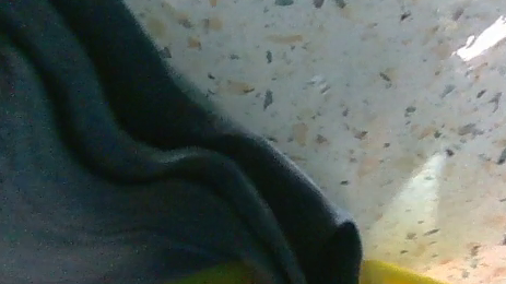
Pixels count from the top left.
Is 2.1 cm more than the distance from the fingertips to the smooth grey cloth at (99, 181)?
nope

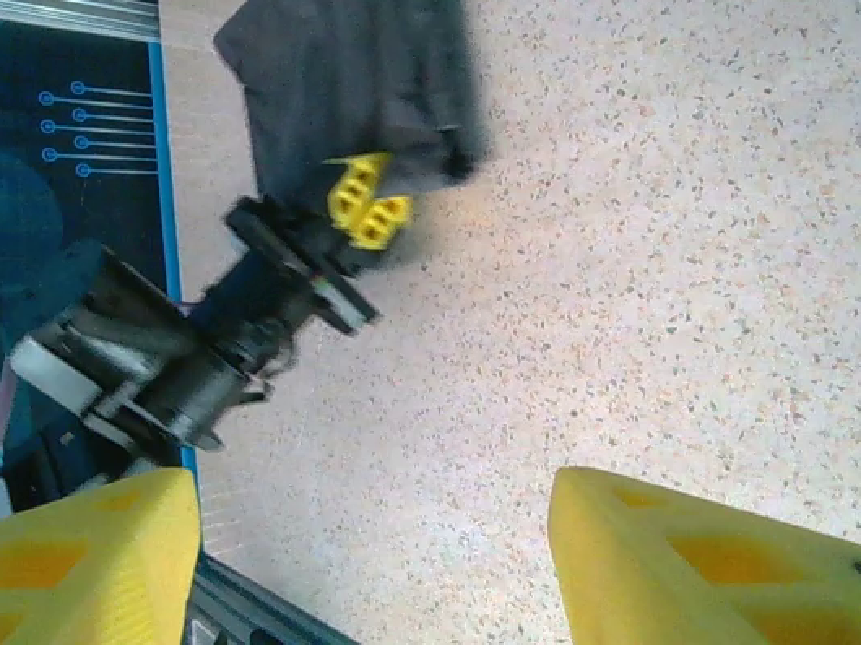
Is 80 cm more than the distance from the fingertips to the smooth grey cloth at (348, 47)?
yep

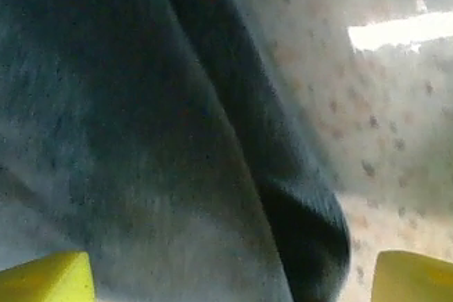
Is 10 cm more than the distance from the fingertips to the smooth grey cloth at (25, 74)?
yep

